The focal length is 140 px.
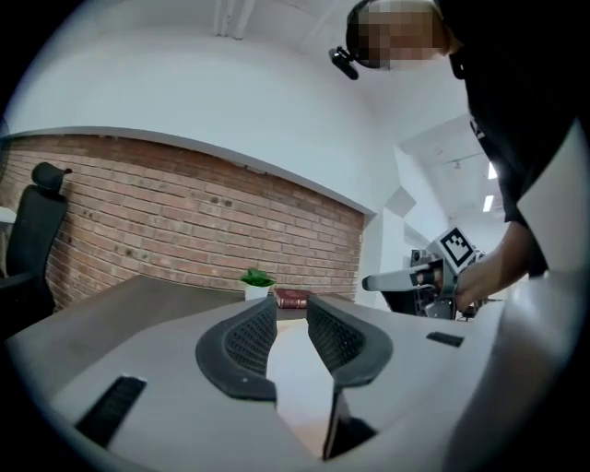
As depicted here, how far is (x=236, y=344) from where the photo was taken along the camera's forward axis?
0.062m

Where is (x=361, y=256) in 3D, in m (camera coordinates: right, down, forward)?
(0.578, 0.211, 1.117)

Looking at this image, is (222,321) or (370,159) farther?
(370,159)

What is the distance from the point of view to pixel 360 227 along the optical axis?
1154 mm

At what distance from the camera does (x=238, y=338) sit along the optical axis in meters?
0.065

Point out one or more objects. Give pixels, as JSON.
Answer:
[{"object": "high-backed office chair", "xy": [32, 241]}]

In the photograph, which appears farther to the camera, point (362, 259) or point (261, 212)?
point (362, 259)

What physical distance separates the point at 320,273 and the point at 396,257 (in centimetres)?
74.9

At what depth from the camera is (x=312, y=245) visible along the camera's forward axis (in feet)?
2.967

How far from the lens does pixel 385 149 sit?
3.381 feet

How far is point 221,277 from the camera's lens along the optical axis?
64.4 cm

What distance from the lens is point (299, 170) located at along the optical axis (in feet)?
2.421

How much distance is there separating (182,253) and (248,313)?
70.9 centimetres

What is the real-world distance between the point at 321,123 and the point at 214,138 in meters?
0.739

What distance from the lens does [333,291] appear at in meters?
0.966

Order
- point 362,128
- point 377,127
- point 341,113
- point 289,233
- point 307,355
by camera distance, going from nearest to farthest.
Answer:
point 307,355
point 289,233
point 341,113
point 362,128
point 377,127

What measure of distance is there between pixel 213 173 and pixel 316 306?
2.651 feet

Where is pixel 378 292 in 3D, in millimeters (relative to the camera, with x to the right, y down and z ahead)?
(643, 465, 924)
